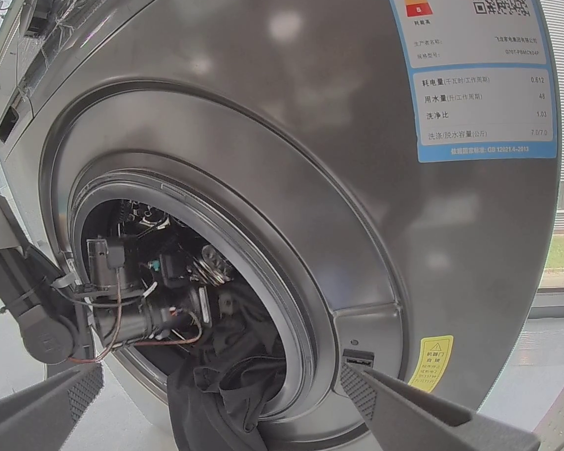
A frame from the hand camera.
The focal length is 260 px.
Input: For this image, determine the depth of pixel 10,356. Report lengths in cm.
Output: 68.8
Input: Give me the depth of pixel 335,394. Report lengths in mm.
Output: 194
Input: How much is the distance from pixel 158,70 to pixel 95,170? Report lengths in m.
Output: 0.123
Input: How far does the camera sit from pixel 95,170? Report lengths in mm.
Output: 187
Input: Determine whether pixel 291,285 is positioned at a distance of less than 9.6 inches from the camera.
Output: yes
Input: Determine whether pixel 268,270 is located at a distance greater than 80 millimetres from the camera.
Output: yes
